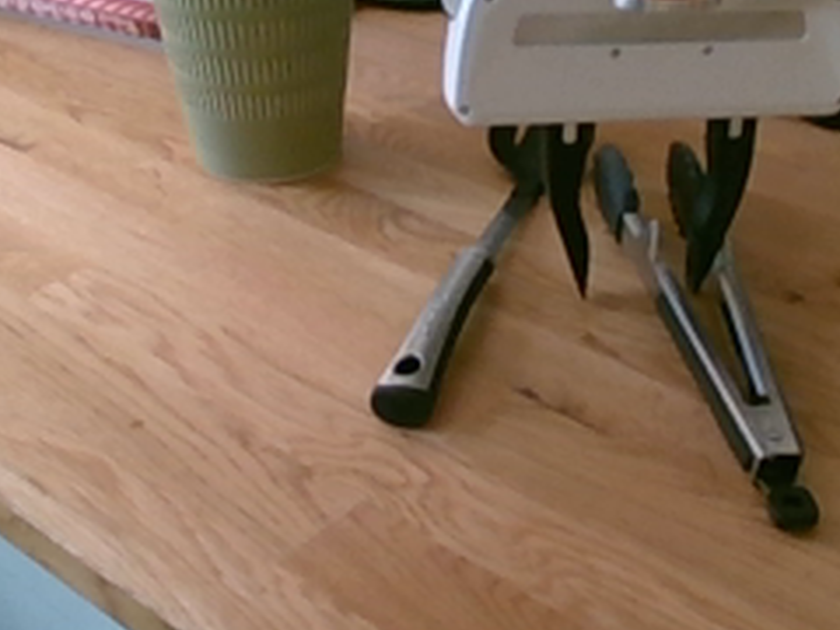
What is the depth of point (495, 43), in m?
0.635
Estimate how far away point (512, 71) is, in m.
0.642
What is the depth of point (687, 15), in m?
0.643
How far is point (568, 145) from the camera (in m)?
0.668
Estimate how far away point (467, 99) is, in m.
0.645
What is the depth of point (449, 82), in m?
0.643
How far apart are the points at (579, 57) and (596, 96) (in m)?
0.021
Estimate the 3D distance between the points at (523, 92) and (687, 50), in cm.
8.0
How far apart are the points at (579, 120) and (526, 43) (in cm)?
5.0
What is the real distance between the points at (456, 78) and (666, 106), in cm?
10.2
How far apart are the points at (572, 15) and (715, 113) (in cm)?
8.7
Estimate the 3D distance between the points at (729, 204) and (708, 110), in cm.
5.5
